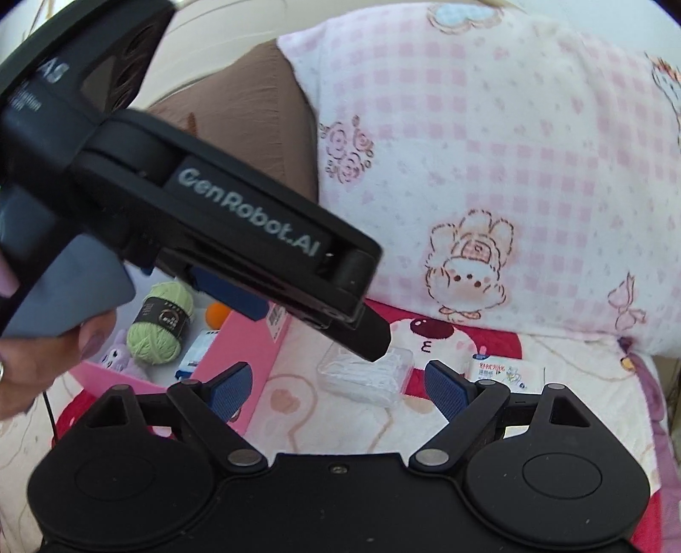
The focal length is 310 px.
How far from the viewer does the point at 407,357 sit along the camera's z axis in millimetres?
314

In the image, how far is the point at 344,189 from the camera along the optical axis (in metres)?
0.355

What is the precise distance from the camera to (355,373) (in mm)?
314

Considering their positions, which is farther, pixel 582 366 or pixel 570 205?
pixel 582 366

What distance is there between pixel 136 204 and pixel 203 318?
42.2 centimetres

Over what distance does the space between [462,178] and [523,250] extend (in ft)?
0.337

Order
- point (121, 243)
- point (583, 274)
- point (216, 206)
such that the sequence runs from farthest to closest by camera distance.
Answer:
point (583, 274), point (121, 243), point (216, 206)

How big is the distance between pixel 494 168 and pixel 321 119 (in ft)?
0.664

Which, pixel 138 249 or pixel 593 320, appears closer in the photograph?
pixel 138 249

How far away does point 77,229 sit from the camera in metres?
0.079

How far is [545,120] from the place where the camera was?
228 millimetres

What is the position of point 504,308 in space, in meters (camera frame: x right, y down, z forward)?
(0.198, 0.016, 0.339)

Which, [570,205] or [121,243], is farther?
[570,205]

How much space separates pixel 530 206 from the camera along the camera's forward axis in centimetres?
27.8

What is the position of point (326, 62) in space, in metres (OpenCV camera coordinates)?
(-0.012, -0.262, 0.289)

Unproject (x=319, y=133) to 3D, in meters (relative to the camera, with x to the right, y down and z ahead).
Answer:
(-0.022, -0.193, 0.345)

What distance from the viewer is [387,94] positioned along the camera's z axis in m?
0.278

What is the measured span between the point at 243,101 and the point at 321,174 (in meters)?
0.147

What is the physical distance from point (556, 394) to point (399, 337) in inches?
11.61

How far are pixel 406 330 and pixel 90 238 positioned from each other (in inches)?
13.57

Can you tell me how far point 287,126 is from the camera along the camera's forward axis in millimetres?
354

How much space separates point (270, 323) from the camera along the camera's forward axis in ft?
1.169

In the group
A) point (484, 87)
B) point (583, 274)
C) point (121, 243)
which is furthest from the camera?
point (583, 274)
